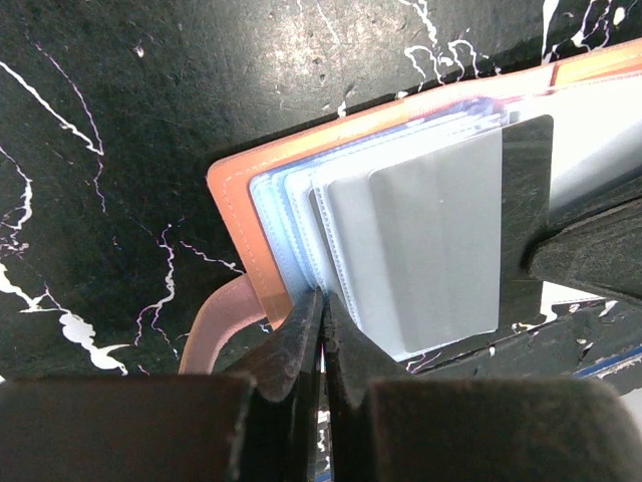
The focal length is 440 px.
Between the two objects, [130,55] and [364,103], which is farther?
[364,103]

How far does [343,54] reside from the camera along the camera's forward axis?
0.111 metres

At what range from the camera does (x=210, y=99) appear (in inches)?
4.24

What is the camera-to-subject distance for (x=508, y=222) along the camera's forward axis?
13.6 cm

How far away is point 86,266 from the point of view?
12.4 cm

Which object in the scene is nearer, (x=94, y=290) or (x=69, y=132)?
(x=69, y=132)

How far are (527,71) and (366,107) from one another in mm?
46

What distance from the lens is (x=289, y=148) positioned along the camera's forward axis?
116mm

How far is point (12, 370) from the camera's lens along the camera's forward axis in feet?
0.448

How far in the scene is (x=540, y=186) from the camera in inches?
5.12

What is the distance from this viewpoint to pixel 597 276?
0.133 m

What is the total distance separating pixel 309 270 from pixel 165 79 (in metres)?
0.066

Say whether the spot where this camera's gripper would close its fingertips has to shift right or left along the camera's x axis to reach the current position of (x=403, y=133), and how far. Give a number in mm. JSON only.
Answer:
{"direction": "right", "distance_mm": 23}

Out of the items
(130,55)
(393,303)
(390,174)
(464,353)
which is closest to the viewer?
(130,55)

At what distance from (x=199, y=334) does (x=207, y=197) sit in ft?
0.148

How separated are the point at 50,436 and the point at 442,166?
110 millimetres

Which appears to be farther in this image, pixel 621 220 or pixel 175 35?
pixel 621 220

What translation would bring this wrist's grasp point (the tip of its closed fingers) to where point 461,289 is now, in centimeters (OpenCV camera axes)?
(4.9, -0.2, 0.2)

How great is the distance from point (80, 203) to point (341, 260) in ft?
0.241

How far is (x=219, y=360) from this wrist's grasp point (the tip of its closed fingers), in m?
0.049

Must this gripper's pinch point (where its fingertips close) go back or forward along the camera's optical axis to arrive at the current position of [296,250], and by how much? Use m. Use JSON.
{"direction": "back", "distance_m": 0.019}

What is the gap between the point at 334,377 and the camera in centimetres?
7.5

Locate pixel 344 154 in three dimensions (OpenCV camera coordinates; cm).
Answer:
(0.6, -2.3, 11.7)

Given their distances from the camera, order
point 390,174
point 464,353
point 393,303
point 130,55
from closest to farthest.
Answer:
point 130,55, point 390,174, point 393,303, point 464,353

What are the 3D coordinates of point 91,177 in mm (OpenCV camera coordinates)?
(-58, -16, 110)

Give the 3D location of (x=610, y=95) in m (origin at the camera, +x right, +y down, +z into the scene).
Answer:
(0.082, -0.041, 0.121)

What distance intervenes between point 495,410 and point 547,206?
12.1 centimetres
